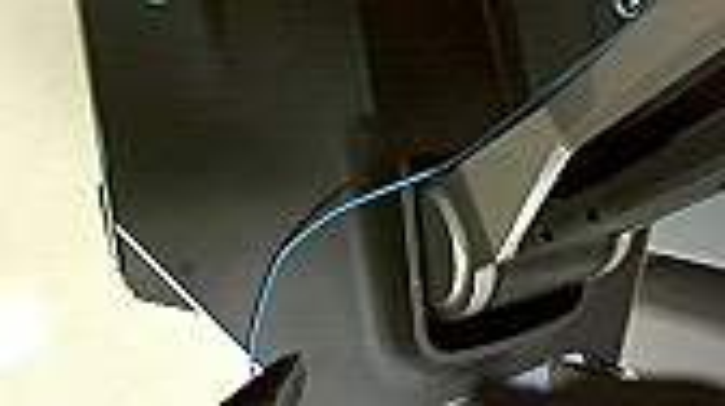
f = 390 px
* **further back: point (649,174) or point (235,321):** Point (235,321).
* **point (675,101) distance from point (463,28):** 30.9 centimetres.
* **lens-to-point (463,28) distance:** 45.3 centimetres.
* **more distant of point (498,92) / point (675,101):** Point (498,92).
